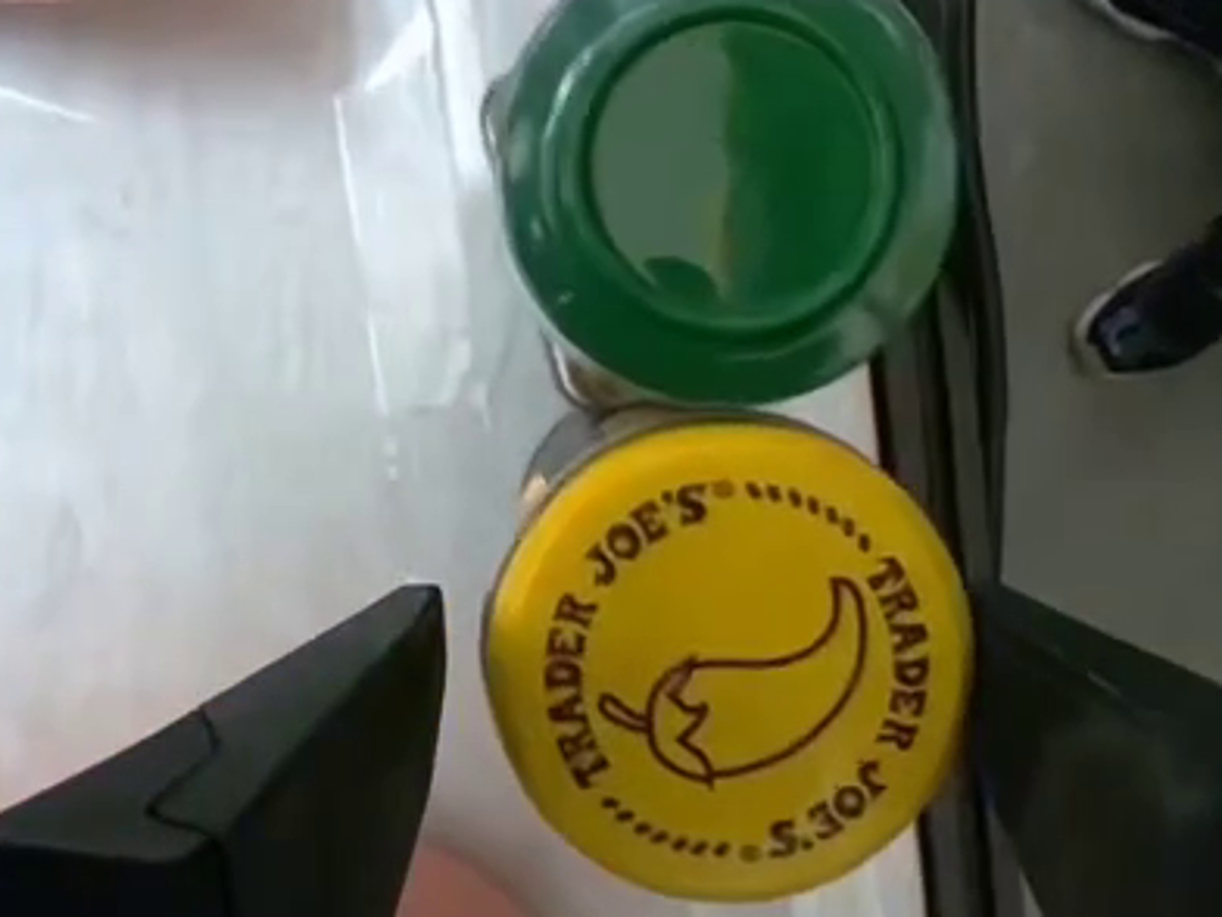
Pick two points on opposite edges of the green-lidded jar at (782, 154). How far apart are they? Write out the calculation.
Actual size ≈ 4.3 cm
Opposite edges: (507, 213), (949, 120)
Size in pixels = √((949 − 507)² + (213 − 120)²) = 452 px
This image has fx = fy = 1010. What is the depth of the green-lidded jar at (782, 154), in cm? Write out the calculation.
Distance = focal length × actual size / size in pixels = 1010 × 4.3 / 452 = 9.6 cm
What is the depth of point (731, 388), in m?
0.10
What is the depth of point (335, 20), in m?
0.20
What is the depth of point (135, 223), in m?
0.20
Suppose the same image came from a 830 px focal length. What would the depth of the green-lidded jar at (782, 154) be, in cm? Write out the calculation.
Distance = focal length × actual size / size in pixels = 830 × 4.3 / 452 = 7.9 cm
